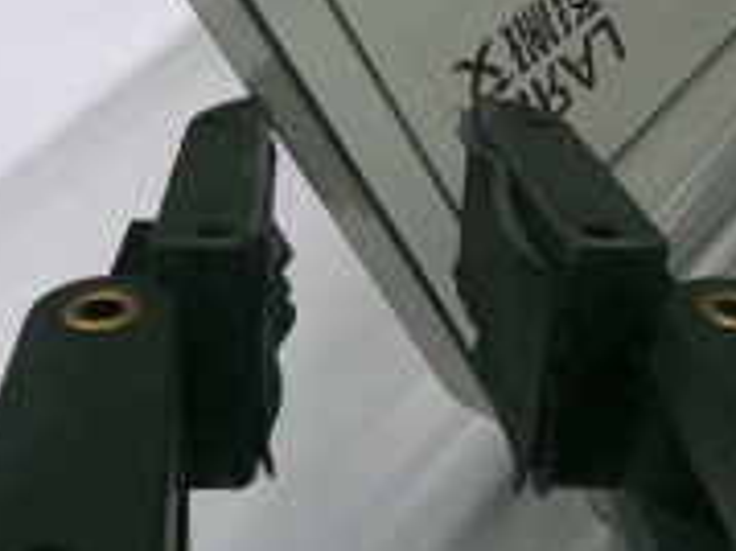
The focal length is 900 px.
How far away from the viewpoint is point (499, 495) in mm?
142

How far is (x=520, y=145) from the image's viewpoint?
8.9 centimetres

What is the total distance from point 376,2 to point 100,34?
6.01 inches

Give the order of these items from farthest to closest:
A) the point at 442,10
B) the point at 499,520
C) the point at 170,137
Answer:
1. the point at 170,137
2. the point at 499,520
3. the point at 442,10

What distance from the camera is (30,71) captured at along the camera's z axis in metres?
0.223

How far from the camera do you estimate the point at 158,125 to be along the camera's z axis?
0.202 meters

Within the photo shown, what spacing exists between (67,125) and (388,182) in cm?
13.4

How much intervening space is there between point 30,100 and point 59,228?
0.151ft

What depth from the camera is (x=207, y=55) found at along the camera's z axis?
214 millimetres

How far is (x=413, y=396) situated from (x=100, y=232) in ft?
0.257

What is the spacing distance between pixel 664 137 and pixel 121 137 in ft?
0.429

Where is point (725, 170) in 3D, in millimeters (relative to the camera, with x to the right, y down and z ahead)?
(43, -13, 109)

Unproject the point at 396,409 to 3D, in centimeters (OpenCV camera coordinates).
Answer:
(0.5, 2.2, 15.3)

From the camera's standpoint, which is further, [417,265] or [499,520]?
[499,520]

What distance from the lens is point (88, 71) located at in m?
0.219

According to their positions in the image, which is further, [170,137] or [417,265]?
[170,137]

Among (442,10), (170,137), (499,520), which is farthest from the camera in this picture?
(170,137)

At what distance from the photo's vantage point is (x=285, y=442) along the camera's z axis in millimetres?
153

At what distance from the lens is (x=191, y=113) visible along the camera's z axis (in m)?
0.203

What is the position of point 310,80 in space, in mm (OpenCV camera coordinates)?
(-6, -21, 93)

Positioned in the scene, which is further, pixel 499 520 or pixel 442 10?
pixel 499 520

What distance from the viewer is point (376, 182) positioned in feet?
0.324
